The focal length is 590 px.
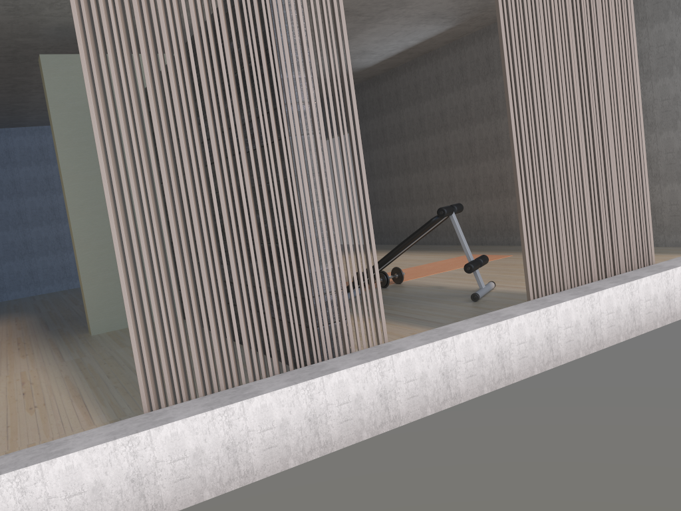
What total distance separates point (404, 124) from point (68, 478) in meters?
7.97

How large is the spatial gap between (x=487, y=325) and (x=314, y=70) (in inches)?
54.2

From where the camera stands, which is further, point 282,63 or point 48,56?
point 48,56

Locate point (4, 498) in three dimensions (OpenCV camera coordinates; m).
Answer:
(-1.02, 0.73, 1.78)

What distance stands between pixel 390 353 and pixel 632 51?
2479mm

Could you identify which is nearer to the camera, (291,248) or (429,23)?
(291,248)

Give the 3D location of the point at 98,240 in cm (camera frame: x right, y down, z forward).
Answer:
(-221, -14, 539)

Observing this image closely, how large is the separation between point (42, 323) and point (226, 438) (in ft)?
17.3

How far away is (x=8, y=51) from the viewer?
5.72 m

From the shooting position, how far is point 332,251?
2.57m

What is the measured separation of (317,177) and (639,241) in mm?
2234

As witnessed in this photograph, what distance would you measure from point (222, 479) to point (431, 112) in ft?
23.7

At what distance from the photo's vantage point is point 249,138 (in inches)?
92.9

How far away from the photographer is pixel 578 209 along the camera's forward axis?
131 inches

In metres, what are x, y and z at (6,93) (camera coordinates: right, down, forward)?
(-4.15, -2.01, 7.33)

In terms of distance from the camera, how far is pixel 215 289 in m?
2.30

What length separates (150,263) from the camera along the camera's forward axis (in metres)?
2.20

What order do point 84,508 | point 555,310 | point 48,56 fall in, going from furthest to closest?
point 48,56 > point 555,310 > point 84,508

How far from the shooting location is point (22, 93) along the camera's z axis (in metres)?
7.45

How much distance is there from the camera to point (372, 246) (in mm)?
2662

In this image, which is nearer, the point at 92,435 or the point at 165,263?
the point at 92,435

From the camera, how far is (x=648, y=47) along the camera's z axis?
5.64 meters

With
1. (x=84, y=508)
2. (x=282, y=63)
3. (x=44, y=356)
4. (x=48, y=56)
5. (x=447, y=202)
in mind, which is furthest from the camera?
(x=447, y=202)
